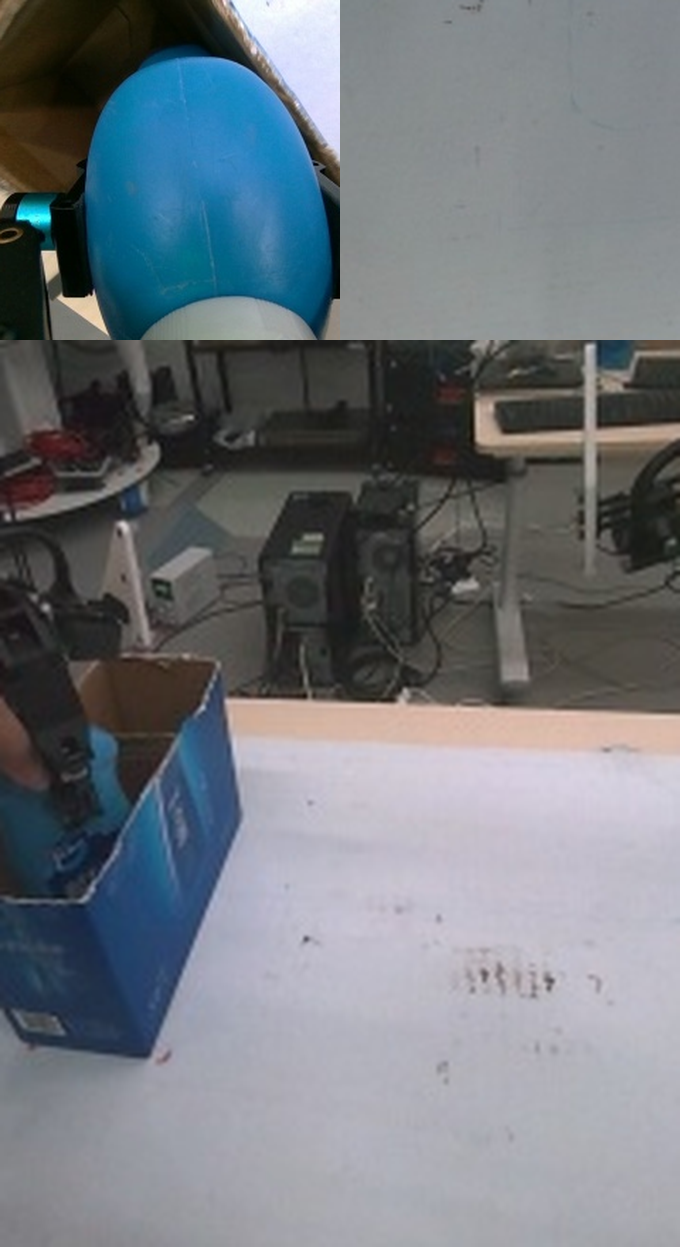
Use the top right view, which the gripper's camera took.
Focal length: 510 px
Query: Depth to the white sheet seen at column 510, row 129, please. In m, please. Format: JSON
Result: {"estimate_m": 0.346}
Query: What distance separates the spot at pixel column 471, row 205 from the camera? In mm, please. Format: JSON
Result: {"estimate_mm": 364}
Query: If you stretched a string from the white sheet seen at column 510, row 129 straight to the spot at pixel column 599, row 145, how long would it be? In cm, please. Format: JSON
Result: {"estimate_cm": 6.3}
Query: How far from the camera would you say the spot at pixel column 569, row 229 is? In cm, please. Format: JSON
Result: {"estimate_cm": 38.0}
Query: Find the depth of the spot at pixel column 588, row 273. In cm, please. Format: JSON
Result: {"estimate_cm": 39.6}
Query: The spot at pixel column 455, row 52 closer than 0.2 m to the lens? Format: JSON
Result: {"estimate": false}
